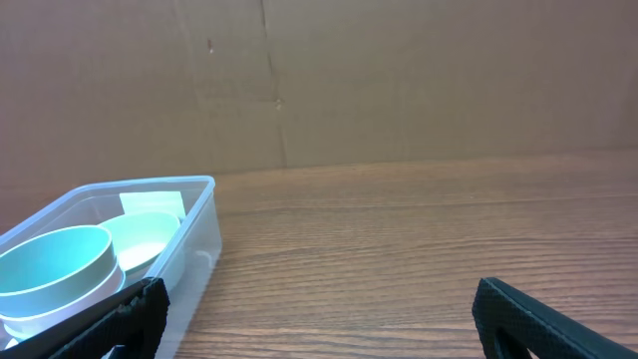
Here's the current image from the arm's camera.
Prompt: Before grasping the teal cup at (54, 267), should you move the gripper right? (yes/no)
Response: No

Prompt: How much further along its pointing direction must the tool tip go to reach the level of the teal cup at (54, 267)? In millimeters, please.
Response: 132 mm

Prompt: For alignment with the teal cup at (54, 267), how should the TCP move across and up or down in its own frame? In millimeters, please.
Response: 212 mm left, 102 mm down

